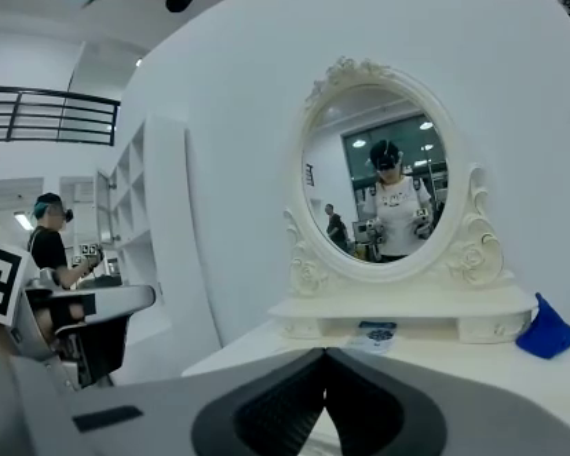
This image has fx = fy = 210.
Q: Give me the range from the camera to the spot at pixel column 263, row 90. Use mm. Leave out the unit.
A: 832
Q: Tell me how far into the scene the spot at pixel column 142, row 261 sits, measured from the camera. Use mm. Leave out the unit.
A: 1522
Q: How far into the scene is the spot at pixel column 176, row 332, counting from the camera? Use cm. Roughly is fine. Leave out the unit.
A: 99
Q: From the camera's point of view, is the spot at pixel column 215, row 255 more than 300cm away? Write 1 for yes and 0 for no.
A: 0
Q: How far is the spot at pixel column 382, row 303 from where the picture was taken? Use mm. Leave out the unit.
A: 497
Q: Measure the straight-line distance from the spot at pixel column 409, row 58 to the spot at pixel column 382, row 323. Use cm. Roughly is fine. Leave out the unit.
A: 83
